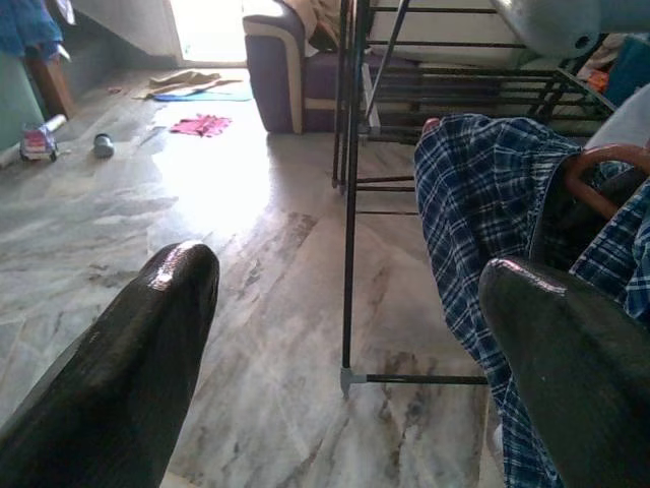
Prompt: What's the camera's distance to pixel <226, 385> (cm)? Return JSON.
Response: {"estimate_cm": 90.4}

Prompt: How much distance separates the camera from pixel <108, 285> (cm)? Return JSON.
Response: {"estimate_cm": 112.3}

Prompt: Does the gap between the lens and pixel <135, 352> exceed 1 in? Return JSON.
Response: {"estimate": true}

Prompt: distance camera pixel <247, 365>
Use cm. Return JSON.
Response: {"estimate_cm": 94.4}

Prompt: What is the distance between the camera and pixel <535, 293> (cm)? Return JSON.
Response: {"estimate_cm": 8.0}

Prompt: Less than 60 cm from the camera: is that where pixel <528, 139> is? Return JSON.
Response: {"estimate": true}

